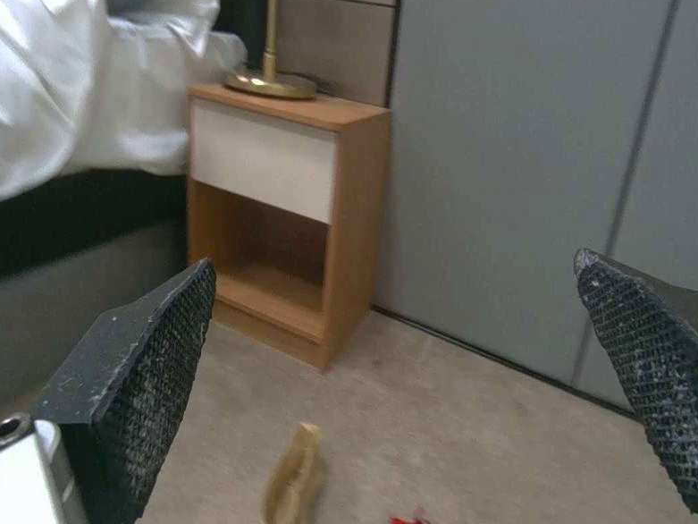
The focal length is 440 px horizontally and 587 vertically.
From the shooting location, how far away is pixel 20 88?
1.998 feet

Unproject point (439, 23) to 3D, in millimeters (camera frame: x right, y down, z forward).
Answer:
(191, -378, 910)

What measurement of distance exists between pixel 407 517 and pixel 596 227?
575 mm

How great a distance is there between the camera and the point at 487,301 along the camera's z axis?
99.9 cm

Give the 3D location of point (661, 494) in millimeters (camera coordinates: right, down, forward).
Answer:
(574, 321, 776)

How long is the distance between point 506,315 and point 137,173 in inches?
31.91

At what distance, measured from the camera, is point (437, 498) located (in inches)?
27.08

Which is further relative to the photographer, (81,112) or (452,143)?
(452,143)

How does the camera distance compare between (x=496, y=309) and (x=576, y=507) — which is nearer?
(x=576, y=507)

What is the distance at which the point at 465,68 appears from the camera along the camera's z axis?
0.91 metres

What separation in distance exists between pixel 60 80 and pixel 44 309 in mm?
290

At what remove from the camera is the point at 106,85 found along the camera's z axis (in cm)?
70.2

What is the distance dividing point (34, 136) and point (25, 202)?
8.8 centimetres

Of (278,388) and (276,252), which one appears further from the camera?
(276,252)

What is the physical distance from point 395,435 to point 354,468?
0.11 m

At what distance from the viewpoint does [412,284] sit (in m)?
1.08

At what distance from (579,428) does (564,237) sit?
29.9 cm

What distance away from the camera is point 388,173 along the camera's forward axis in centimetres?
103.3

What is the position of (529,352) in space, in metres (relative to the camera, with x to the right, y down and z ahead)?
(0.414, 0.156, 0.982)

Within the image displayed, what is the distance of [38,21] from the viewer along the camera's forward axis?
0.62 meters

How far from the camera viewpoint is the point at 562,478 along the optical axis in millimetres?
765
